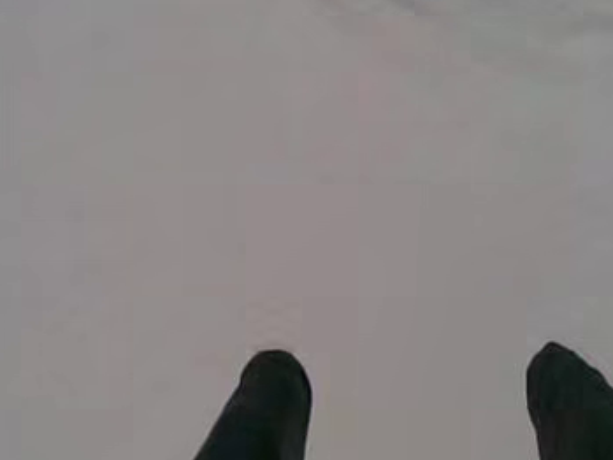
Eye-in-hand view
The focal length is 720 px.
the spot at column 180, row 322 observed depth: 38.0cm.
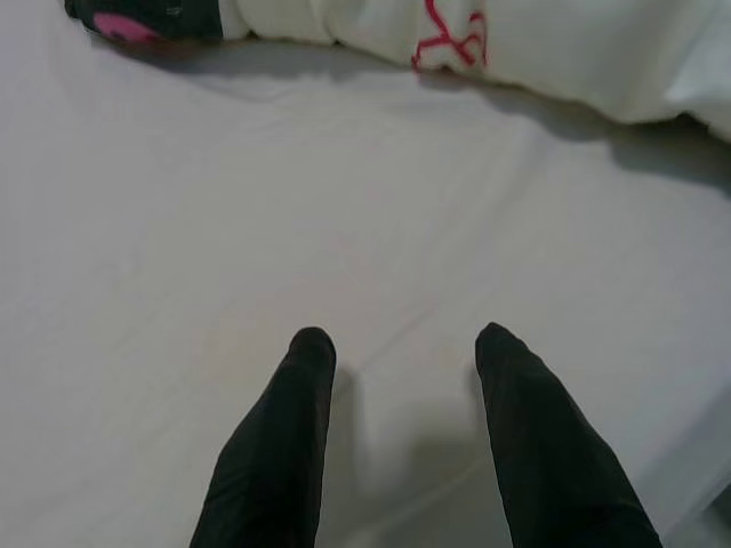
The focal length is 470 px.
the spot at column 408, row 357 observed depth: 14.9cm.
